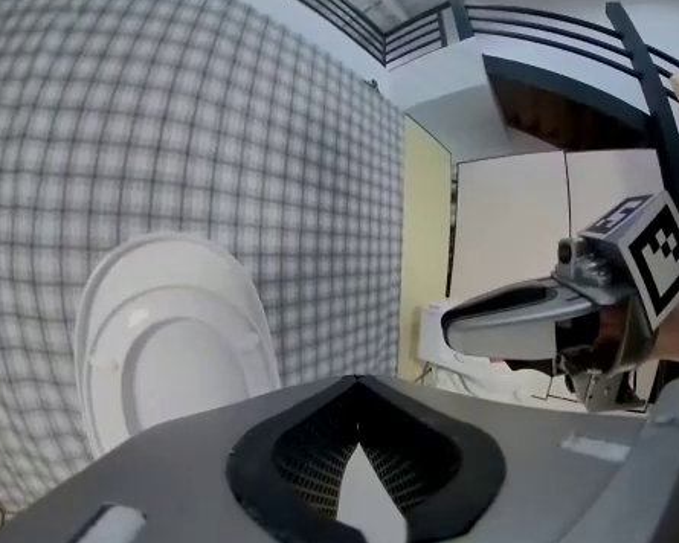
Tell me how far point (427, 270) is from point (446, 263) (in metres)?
0.347

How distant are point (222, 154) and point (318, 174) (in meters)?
0.349

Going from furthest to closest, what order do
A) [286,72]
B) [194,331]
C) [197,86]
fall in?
[286,72]
[197,86]
[194,331]

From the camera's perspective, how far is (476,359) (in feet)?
3.623

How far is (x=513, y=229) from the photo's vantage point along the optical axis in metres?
1.520

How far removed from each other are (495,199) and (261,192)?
1.803m

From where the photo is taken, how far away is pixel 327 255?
34.24 inches

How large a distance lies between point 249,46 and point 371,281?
3.440 feet

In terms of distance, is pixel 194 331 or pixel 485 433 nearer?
pixel 485 433

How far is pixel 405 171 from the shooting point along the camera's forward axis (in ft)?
3.951

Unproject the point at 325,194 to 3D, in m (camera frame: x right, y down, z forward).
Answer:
(-0.052, -0.289, 0.833)

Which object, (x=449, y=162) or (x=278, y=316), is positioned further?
(x=449, y=162)

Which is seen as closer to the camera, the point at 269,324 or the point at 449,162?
the point at 269,324

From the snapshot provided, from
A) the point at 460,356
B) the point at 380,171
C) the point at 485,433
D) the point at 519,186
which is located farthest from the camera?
the point at 519,186

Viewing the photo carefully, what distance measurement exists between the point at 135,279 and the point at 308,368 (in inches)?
27.03

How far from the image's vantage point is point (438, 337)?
4.051 ft

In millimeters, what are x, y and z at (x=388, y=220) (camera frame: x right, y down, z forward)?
(247, -257, 1126)

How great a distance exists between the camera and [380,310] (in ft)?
3.763

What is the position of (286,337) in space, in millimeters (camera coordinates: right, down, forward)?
(-183, 230, 775)

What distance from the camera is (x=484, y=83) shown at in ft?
4.737

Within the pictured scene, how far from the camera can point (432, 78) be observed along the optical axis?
175.7cm

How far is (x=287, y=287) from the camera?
2.494 ft

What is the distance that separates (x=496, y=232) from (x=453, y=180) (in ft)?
1.954
